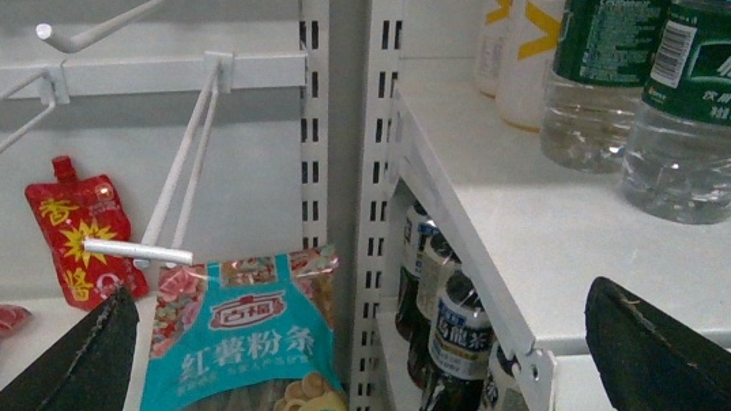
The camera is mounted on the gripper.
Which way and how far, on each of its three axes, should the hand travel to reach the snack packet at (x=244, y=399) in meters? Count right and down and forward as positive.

-0.062, 0.302, 0.221

